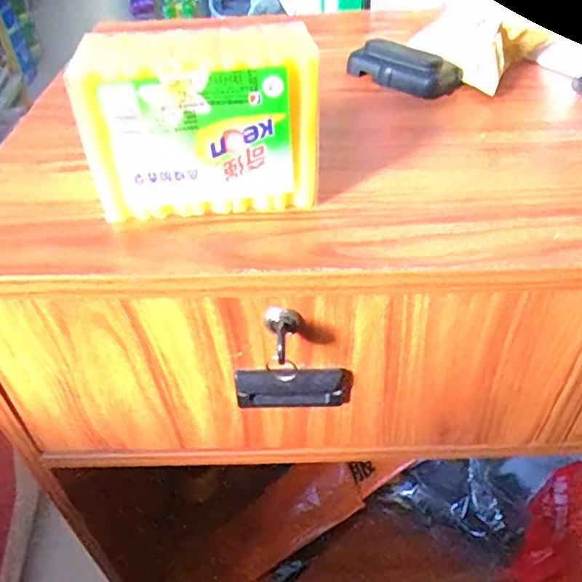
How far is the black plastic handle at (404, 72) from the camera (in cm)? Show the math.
Edge pixels: (351, 53), (458, 86)
True size ≈ 10.8 cm
Size in the image = √((458 − 351)² + (86 − 53)²) = 112 px
Focal length ≈ 540 px
Depth = focal length × true size ÷ size in the image = 540 × 10.8 ÷ 112 = 52.1 cm
